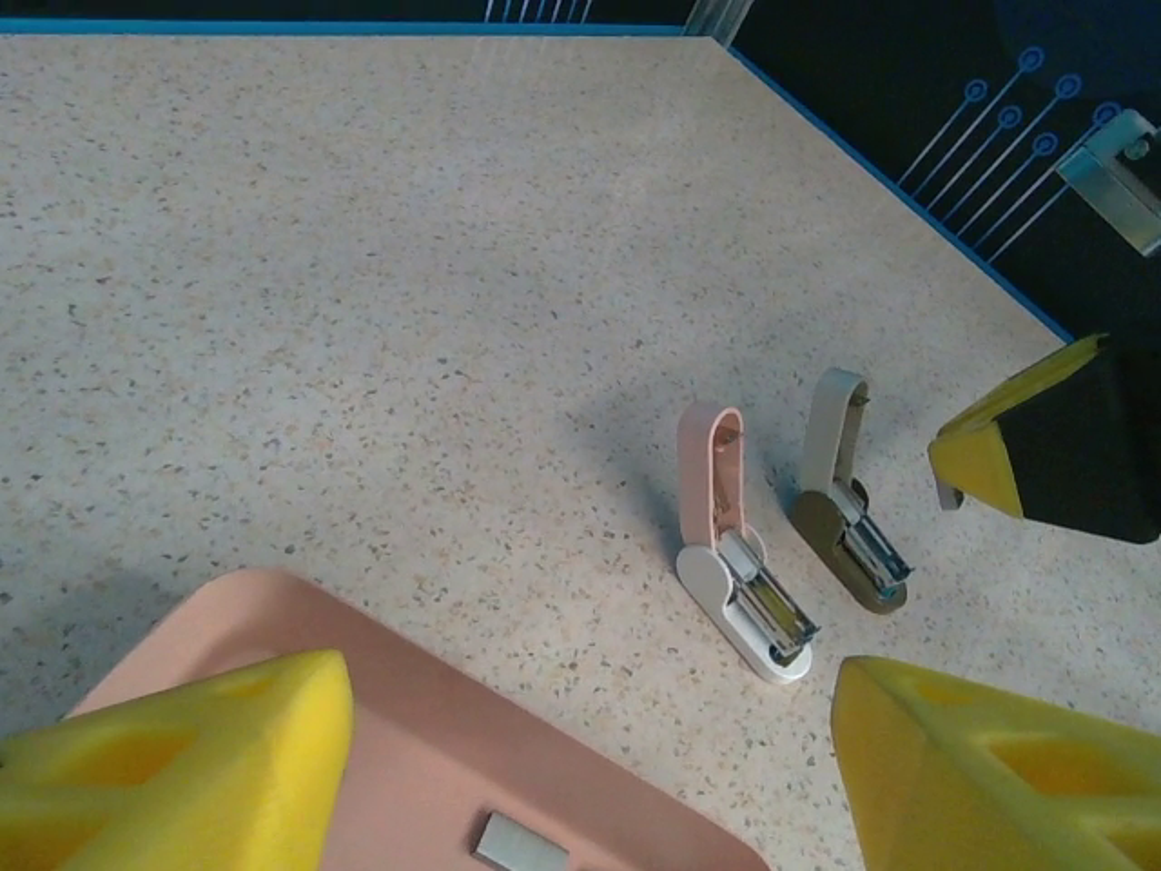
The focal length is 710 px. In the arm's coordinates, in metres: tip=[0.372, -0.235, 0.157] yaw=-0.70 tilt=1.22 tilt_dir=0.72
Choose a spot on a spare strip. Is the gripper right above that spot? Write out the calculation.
Spare strip: at (516, 841)
Spot straight below the gripper: below the image
Error right in the image ≈ 0.033 m
Error up in the image ≈ 0.010 m
Image right, in the arm's axes = (cos(yaw), sin(yaw)) = (cos(-0.70), sin(-0.70)) = (0.765, -0.644)
Image up, in the arm's axes = (-sin(yaw), cos(yaw)) = (0.644, 0.765)
Move = error right × image right + error up × image up = 0.033 × (0.765, -0.644) + 0.010 × (0.644, 0.765) = (0.032, -0.014) m
Target = tip + move = (0.372, -0.235) + (0.032, -0.014) = (0.404, -0.249) m
Length of the move = √(0.032² + (-0.014)²) = 0.035 m
Lined up (within 0.02 m)? 0.035 ≥ 0.02, so no
